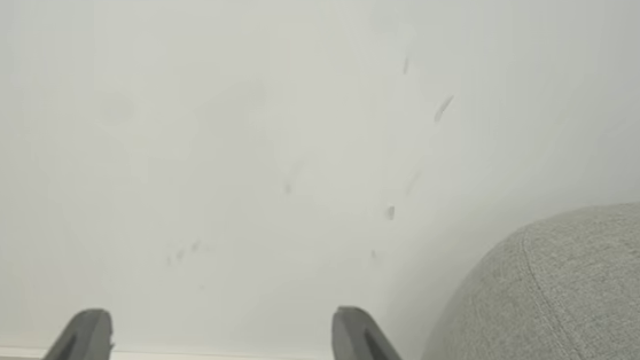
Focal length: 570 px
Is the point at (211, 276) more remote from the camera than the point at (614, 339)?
Yes

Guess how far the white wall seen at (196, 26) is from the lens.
Approximately 17.8 inches

